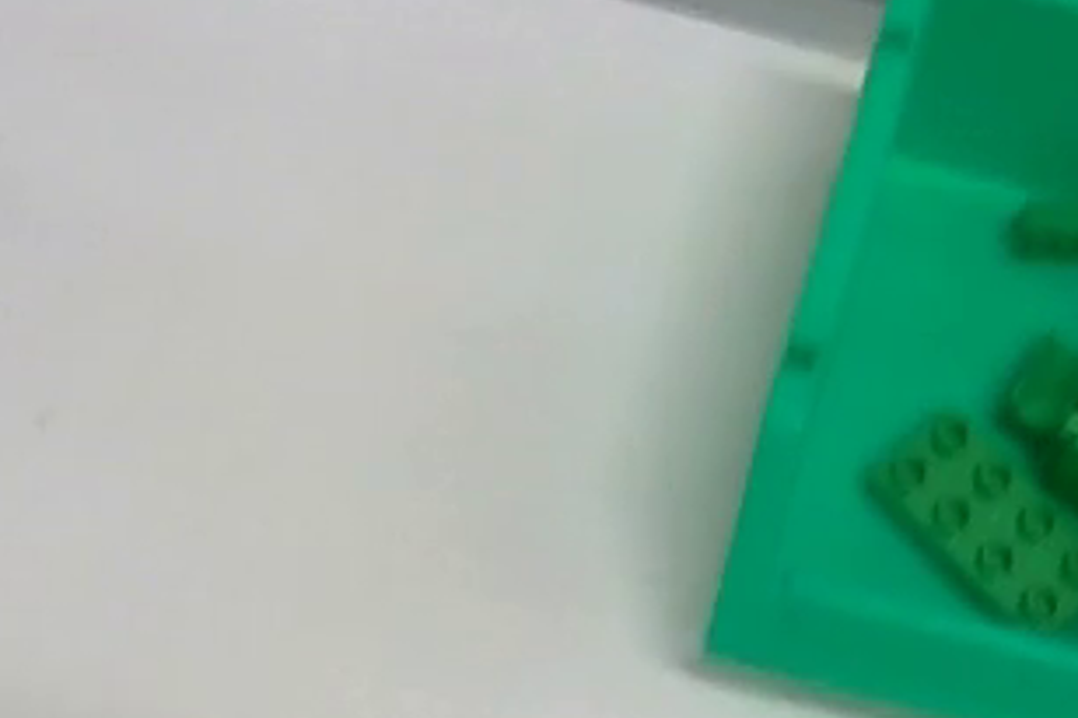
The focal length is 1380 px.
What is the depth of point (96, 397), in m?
0.37
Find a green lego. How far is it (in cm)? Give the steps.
Location: (953, 485)
Edges: (949, 566), (1035, 479)
Span in pixels = √((1035 - 949)² + (566 - 479)²) = 122 px
Physical span ≈ 3.4 cm
Distance = focal length · physical span / span in pixels = 1380 · 3.4 / 122 = 38.5 cm
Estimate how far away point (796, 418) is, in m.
0.30
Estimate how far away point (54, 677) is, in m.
0.34
